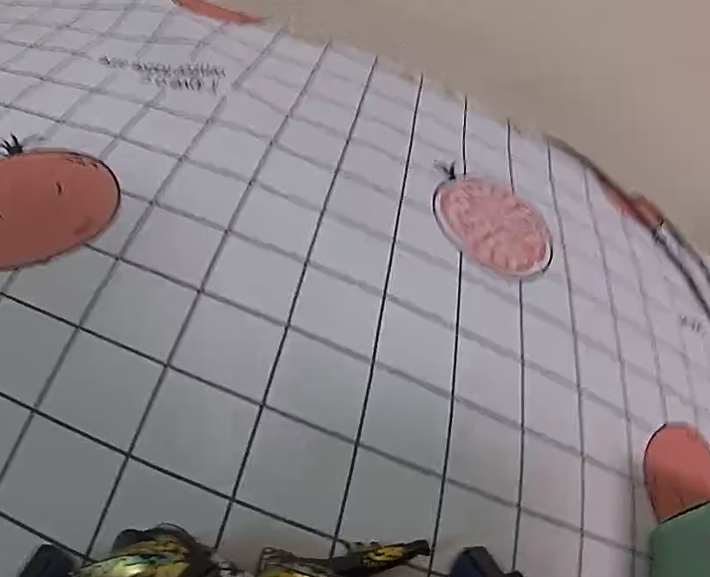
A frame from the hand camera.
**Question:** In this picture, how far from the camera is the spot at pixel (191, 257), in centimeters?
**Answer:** 16.5

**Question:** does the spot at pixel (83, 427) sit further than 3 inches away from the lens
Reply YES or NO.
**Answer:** YES.

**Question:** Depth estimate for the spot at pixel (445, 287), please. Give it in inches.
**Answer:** 7.8

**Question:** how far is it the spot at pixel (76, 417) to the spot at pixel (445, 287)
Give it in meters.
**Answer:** 0.134

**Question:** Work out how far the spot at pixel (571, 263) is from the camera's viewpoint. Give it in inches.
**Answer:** 9.7

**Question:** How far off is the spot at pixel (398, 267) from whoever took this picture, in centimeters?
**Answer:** 19.6

